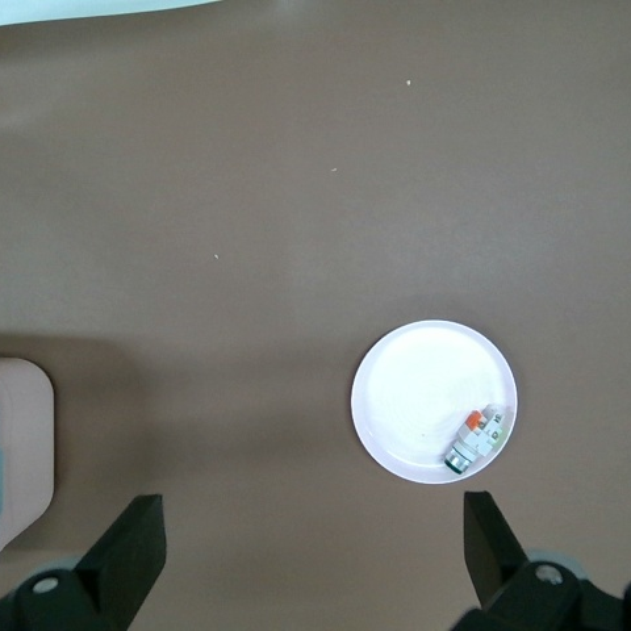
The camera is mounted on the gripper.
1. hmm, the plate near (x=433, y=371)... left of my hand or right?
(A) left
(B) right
(B)
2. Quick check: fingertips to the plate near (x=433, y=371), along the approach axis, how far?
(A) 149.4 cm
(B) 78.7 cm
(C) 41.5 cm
(C)
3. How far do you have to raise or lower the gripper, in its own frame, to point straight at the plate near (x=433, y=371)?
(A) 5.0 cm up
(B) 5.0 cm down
(B)
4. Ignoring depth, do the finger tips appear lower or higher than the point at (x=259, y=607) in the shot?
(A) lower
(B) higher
(B)
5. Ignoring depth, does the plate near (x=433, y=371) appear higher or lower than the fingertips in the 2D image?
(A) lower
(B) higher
(B)
